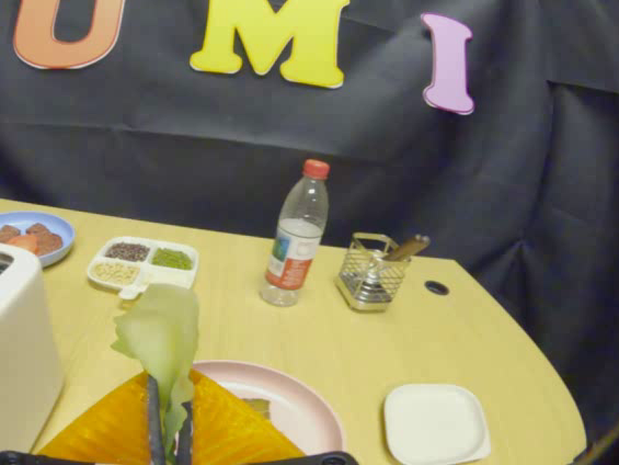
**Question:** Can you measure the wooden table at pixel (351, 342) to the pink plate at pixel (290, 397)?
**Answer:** 174 millimetres

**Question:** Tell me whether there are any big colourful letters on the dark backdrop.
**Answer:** Yes, there are big colourful letters on the dark backdrop.

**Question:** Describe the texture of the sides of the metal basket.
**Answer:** The sides of the basket have an open wire mesh texture.

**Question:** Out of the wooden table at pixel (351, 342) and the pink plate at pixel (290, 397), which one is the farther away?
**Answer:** the wooden table

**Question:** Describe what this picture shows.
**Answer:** A gripper with orange fingers holds a pale green, leafy-looking item above a light wooden table with plates, a divided dish, a plastic bottle and a wire basket, in front of a dark cloth with colourful letters.

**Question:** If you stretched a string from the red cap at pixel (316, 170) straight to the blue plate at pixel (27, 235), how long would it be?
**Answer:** 451 millimetres

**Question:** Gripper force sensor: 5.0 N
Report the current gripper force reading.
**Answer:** The gripper force reading is 5.0 N.

